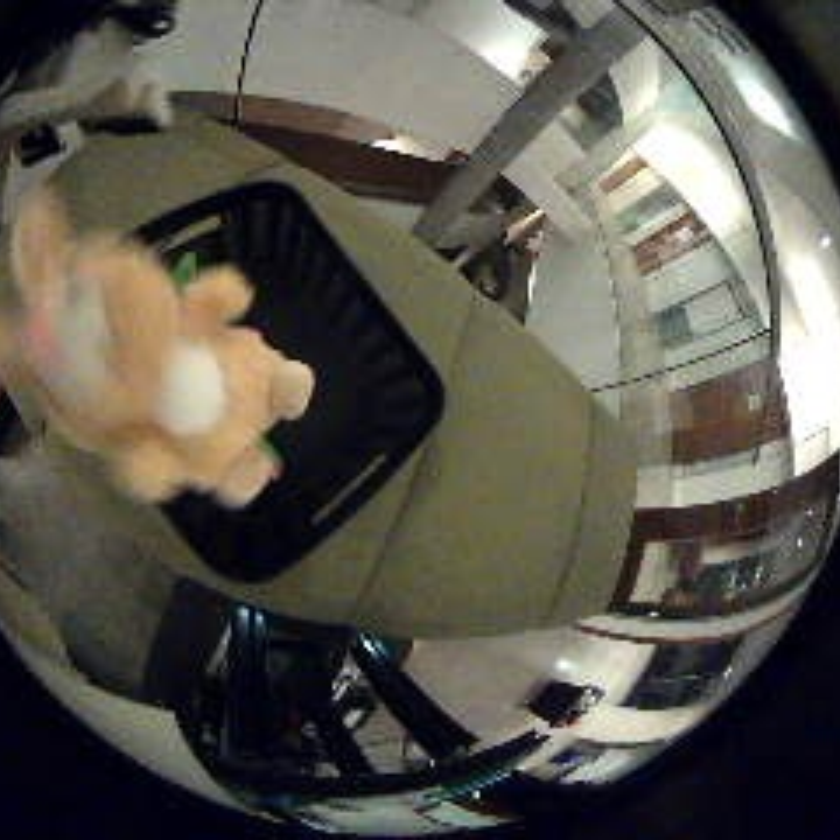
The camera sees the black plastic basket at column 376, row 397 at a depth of 40.3cm.
